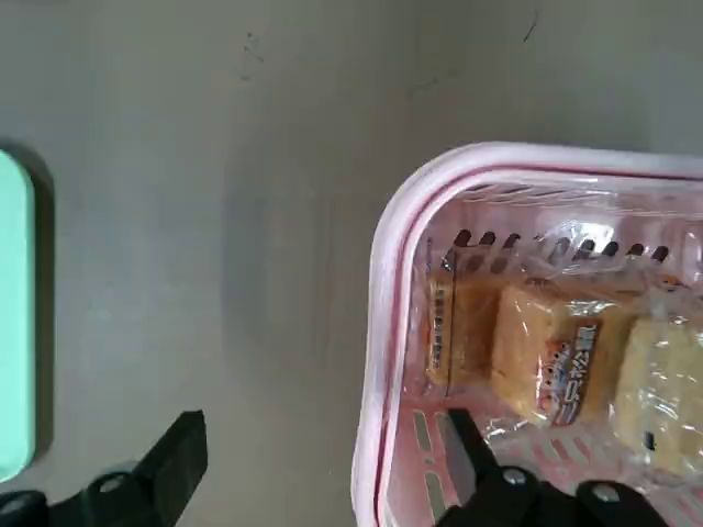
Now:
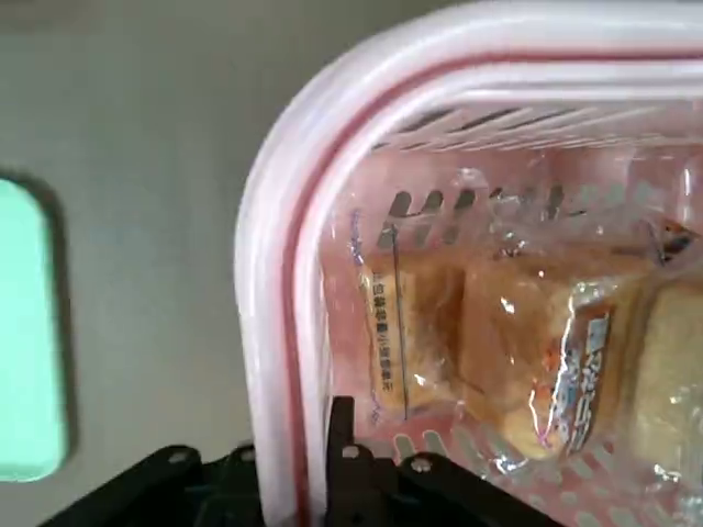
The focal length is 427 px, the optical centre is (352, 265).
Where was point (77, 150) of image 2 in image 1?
[72, 118]
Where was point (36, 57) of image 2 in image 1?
[36, 17]
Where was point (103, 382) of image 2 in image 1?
[82, 372]
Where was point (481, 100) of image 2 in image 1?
moved
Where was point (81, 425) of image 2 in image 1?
[54, 420]
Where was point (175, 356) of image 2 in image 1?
[162, 345]
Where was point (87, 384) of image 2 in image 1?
[64, 374]
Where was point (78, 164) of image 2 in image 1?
[72, 132]
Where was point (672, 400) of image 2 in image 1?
out of view
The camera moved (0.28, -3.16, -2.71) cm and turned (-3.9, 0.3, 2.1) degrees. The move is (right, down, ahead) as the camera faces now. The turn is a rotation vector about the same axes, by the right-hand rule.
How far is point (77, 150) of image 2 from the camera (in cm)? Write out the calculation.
Same point in image 1: (72, 118)
Lens distortion: small
With the camera's turn undone = (72, 118) rotated by (3.9, -0.3, -2.1) degrees = (56, 95)
Disparity in y = 95 - 150 = -55 px
Pixels from centre = 95 - 265 = -170 px
Depth = (focal length * move down - pixels from centre * move ahead) / disparity = (427 * (-3.16) - (-170) * (-2.71)) / (-55) = (-1349.32 - 460.7) / (-55) = -1810.02 / (-55) = 32.9 cm
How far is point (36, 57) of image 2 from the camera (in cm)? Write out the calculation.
Same point in image 1: (36, 17)
Lens distortion: small
With the camera's turn undone = (36, 17) rotated by (3.9, -0.3, -2.1) degrees = (9, -12)
Disparity in y = -12 - 57 = -69 px
Pixels from centre = -12 - 265 = -277 px
Depth = (focal length * move down - pixels from centre * move ahead) / disparity = (427 * (-3.16) - (-277) * (-2.71)) / (-69) = (-1349.32 - 750.67) / (-69) = -2099.99 / (-69) = 30.4 cm
